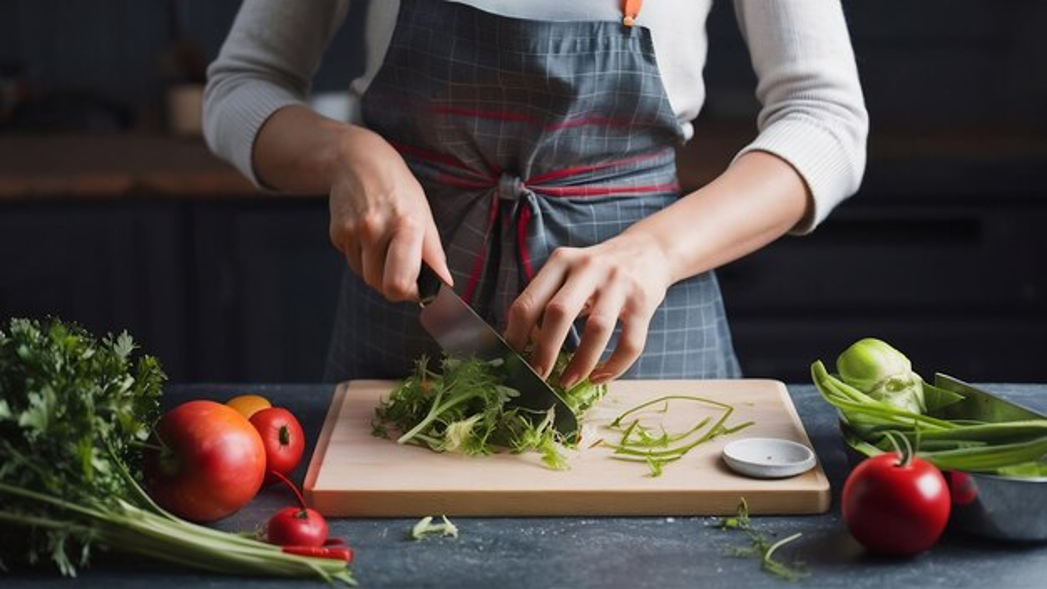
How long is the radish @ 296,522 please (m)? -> Roughly 0.06 m.
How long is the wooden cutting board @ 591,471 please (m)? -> Roughly 0.36 m.
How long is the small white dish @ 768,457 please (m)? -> Roughly 0.07 m.
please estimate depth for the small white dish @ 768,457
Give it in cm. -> Roughly 163 cm.
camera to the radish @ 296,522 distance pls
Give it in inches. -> Roughly 59 in.
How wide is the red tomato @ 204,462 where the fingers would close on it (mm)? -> Roughly 82 mm.
